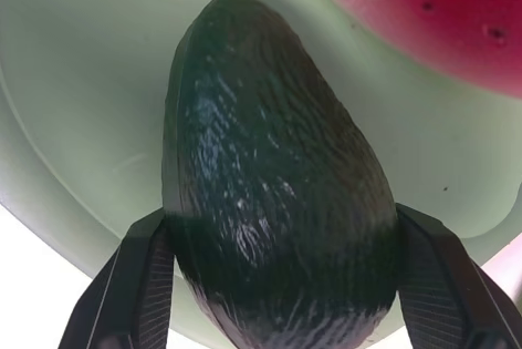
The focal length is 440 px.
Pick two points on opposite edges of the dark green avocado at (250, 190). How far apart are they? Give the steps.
Actual size ≈ 4.9 cm
Edge pixels: (169, 231), (362, 135)
Size in pixels = sqrt((362 - 169)^2 + (231 - 135)^2) = 216 px
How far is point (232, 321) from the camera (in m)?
0.10
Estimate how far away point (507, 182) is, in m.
0.15
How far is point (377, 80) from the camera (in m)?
0.13
